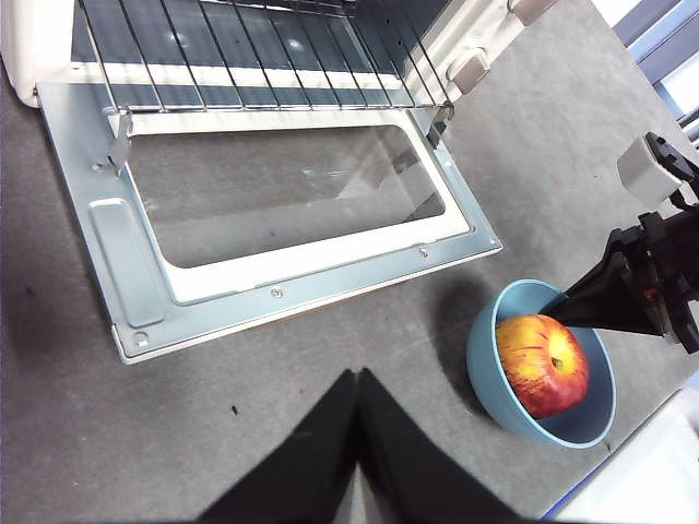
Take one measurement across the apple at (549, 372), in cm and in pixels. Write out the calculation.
Real size: about 7.2 cm
Edge pixels: (520, 315), (567, 408)
Size in pixels = sqrt((567 - 520)^2 + (408 - 315)^2) = 104 px
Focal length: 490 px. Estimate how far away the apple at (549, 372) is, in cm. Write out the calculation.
Distance from the camera = focal length * real size / size in pixels = 490 * 7.2 / 104 = 33.9 cm
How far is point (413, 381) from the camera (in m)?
0.36
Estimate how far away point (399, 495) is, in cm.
6.9
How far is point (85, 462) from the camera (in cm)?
24.2
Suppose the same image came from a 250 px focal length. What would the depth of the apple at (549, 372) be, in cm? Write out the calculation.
Distance from the camera = focal length * real size / size in pixels = 250 * 7.2 / 104 = 17.3 cm
